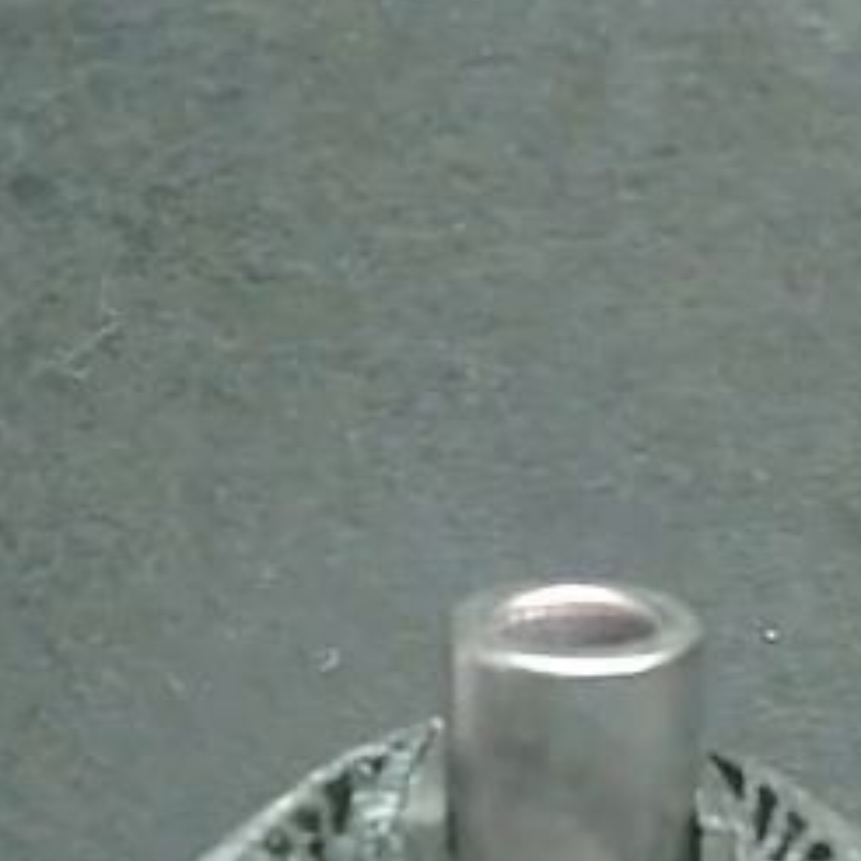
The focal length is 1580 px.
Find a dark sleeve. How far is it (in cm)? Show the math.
Pixel: (575, 848)
Opposite edges: (453, 852), (694, 852)
Span in pixels = 694 - 453 = 241 px
True span ≈ 1.9 cm
Depth = focal length · true span / span in pixels = 1580 · 1.9 / 241 = 12.5 cm
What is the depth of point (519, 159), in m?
0.255
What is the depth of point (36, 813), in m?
0.258
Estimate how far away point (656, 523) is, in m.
0.252
